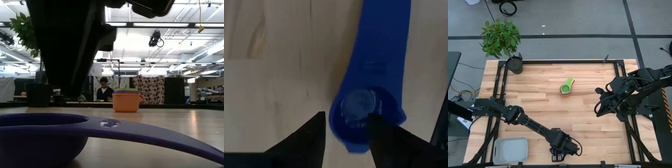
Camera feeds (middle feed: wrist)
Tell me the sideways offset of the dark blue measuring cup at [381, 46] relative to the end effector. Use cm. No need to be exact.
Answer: 2 right
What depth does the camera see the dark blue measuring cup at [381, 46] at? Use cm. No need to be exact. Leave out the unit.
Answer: 11
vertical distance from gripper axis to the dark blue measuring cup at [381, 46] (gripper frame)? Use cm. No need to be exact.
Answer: 4 up
